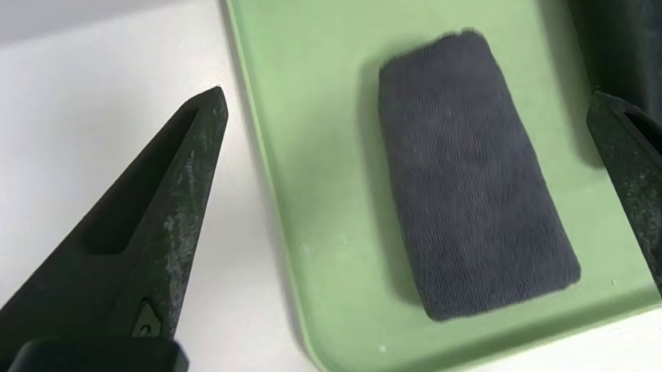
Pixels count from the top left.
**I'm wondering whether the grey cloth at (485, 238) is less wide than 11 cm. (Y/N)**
Y

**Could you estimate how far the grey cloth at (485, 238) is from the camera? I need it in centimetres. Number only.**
21.0

